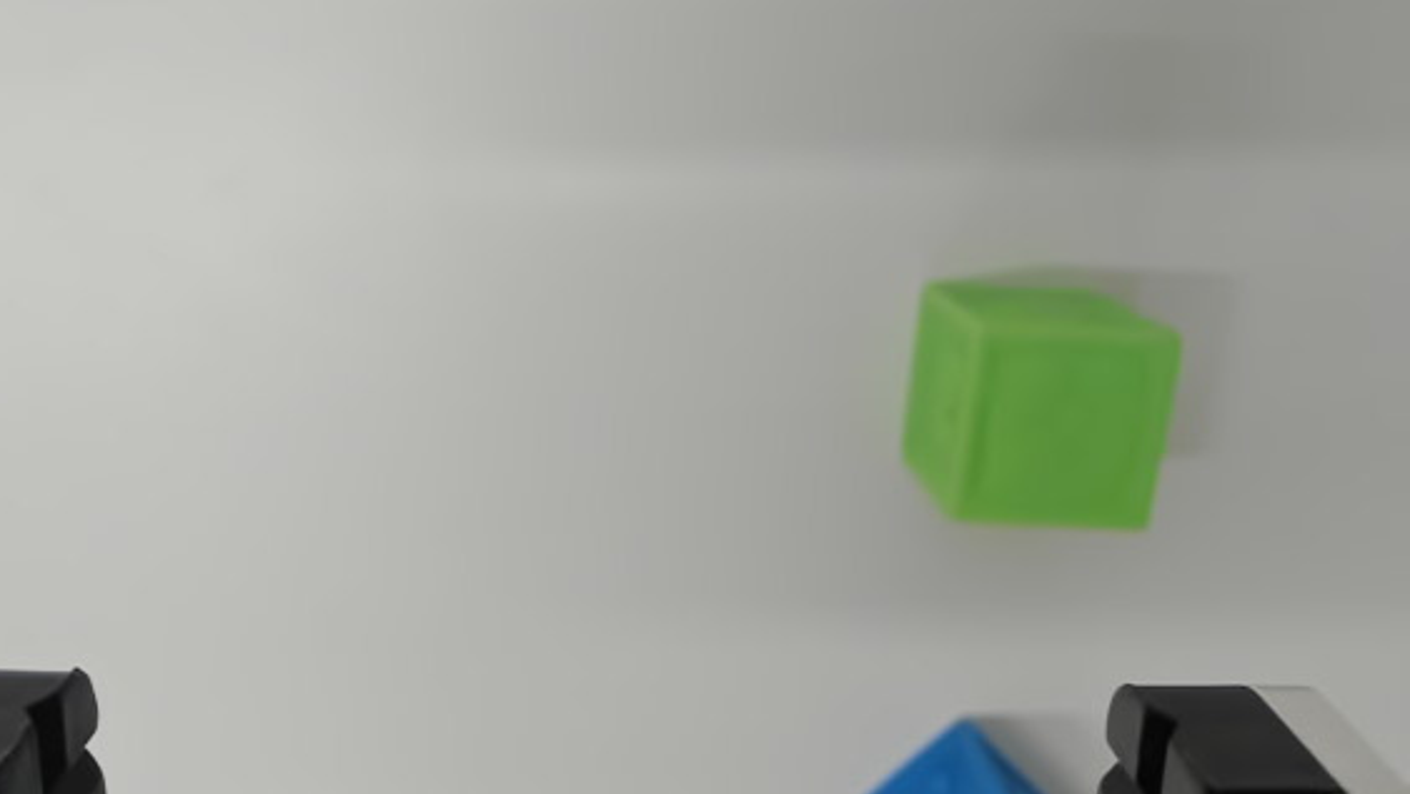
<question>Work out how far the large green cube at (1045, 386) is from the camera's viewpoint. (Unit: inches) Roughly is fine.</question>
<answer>13 inches</answer>
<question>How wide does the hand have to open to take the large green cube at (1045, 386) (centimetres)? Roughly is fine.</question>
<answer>7 centimetres</answer>
